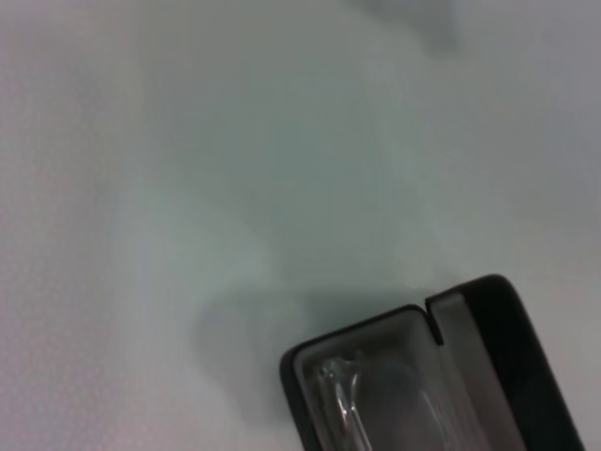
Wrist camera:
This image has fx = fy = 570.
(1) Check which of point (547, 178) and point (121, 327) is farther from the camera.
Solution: point (547, 178)
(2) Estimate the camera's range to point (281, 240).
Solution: 26.1 centimeters
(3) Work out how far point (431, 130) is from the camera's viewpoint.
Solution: 31.2 centimeters
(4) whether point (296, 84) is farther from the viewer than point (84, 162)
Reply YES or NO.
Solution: YES
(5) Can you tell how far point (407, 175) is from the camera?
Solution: 29.7 centimeters
